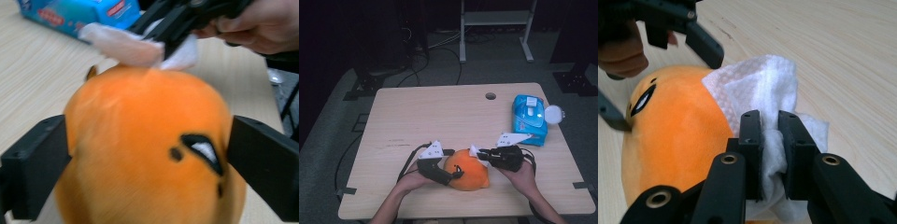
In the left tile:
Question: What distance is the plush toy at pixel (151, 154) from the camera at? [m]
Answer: 0.095 meters.

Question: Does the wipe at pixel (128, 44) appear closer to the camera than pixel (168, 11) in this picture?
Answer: Yep.

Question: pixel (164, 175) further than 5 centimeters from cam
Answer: Yep.

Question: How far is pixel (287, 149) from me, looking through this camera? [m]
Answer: 0.069 meters.

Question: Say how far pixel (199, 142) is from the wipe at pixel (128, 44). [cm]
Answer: 7.0 centimeters.

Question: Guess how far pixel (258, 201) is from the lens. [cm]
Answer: 17.7 centimeters.

